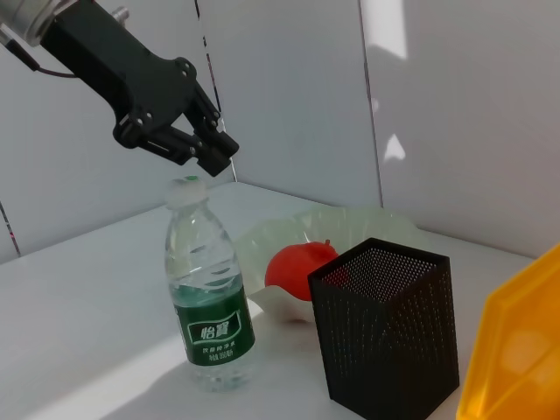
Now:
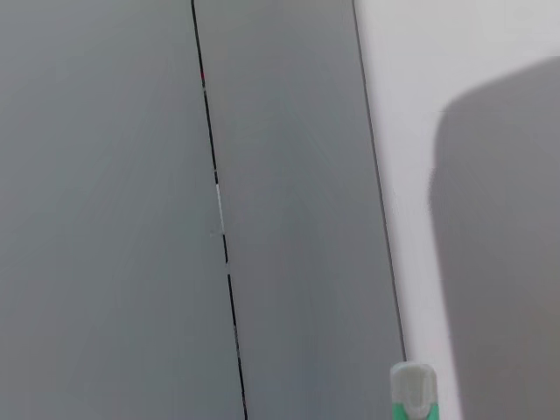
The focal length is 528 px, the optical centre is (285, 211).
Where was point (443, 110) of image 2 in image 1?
out of view
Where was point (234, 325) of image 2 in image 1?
[208, 60]
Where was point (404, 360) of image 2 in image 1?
[364, 55]
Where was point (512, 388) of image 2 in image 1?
[451, 58]
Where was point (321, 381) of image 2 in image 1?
[292, 93]
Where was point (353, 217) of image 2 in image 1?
out of view
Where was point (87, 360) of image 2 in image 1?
[77, 90]
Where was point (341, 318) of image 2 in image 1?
[309, 30]
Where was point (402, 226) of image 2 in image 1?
out of view
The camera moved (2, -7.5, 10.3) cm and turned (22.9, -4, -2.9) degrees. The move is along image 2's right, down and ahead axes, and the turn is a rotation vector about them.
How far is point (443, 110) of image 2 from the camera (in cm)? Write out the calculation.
Same point in image 1: out of view, so can't triangulate
Depth by eye ~ 49.9 cm
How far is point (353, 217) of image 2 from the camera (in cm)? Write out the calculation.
Same point in image 1: out of view, so can't triangulate
Depth by eye ~ 61.6 cm
